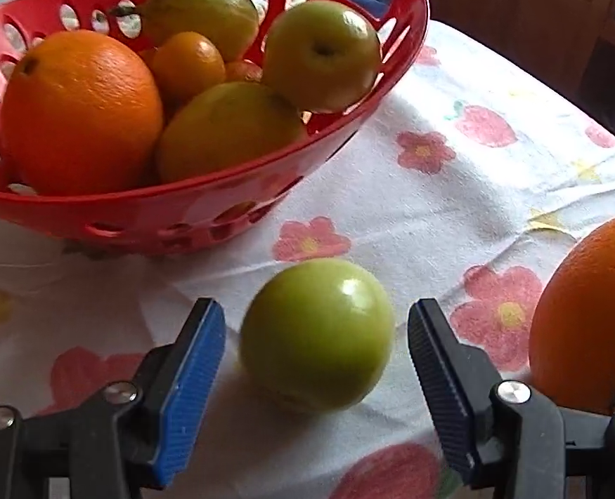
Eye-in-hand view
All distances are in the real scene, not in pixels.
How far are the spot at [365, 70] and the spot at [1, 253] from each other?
About 8.0 inches
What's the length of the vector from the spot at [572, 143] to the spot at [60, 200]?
About 11.9 inches
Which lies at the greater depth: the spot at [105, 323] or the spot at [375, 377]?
The spot at [105, 323]
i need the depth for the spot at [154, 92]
About 6.9 inches
